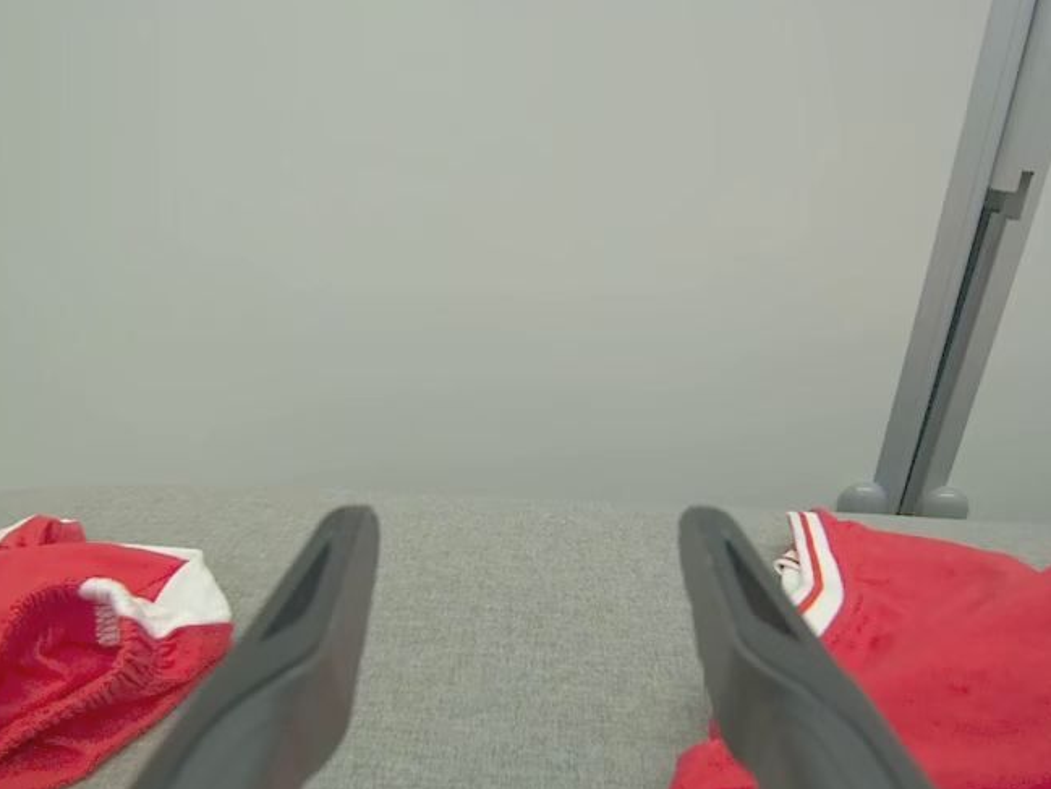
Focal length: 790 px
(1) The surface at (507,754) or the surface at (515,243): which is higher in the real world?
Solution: the surface at (515,243)
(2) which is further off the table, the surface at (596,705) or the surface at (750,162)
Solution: the surface at (750,162)
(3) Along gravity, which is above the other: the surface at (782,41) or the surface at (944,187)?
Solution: the surface at (782,41)
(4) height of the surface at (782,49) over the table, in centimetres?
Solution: approximately 21.2 centimeters
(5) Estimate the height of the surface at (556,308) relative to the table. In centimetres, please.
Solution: approximately 2.7 centimeters
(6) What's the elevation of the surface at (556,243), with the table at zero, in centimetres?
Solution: approximately 7.8 centimeters
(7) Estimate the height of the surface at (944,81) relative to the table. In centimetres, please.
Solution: approximately 19.3 centimeters
